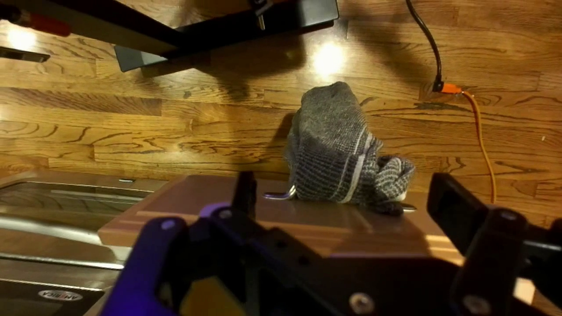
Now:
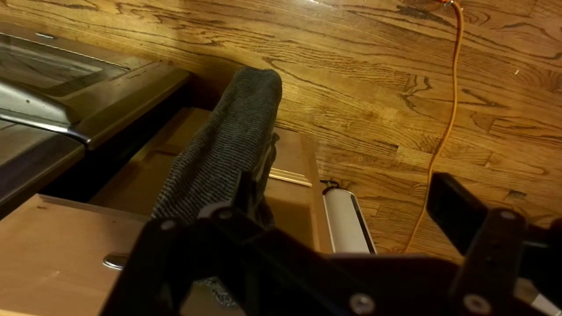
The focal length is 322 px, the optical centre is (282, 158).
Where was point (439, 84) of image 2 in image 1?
[471, 160]
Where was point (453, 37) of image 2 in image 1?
[472, 120]
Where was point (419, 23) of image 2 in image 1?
[437, 113]
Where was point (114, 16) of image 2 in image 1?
[178, 154]
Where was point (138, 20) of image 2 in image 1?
[197, 154]
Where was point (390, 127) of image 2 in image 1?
hidden
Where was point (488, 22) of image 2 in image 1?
[500, 101]
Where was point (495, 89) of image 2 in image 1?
[527, 156]
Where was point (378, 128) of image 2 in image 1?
hidden
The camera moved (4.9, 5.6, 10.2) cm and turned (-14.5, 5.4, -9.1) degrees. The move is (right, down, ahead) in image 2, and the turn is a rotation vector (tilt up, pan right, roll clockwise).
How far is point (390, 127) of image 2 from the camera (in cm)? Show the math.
Match in image 1: hidden, so can't triangulate
Depth by eye ~ 105.4 cm
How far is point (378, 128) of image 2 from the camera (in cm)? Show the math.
Match in image 1: hidden, so can't triangulate
Depth by eye ~ 105.6 cm
